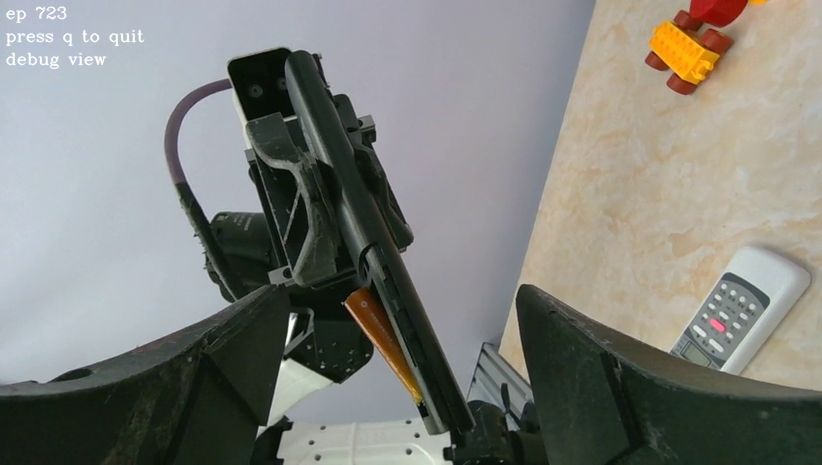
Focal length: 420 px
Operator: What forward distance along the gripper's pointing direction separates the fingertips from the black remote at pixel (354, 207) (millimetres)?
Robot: 16 mm or so.
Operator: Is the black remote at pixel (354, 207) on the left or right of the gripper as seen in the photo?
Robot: left
